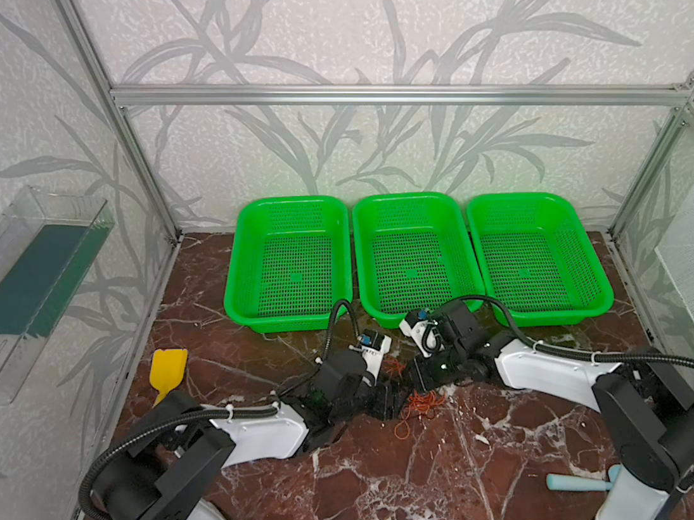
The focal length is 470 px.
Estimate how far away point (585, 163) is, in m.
1.132
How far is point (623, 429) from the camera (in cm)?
49.5
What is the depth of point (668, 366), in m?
0.513
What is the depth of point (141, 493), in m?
0.447
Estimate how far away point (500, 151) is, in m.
1.103
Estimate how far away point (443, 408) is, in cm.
92.7
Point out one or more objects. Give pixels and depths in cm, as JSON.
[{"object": "orange cable", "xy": [440, 413], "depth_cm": 92.0}]
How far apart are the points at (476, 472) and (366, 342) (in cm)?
31.9
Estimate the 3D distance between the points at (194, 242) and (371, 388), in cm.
68.5
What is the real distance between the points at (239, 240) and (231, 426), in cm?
64.7
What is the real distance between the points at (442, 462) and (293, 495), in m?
0.274
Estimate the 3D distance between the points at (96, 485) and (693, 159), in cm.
118.9
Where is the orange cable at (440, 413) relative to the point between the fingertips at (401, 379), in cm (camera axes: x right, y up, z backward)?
7.7, -7.0, -0.6
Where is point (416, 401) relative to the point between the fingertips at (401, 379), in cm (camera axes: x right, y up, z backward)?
2.9, -4.0, 1.2
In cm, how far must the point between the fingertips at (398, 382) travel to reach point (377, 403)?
10.5
